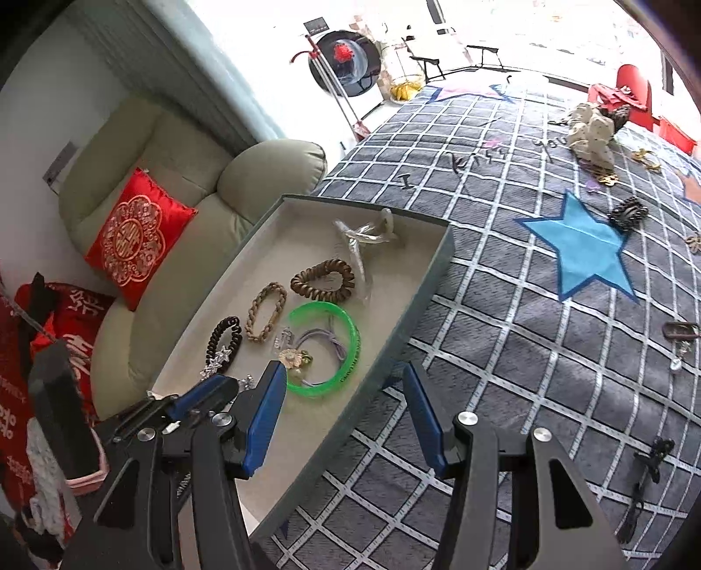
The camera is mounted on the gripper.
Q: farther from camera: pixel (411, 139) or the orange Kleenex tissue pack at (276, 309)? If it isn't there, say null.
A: null
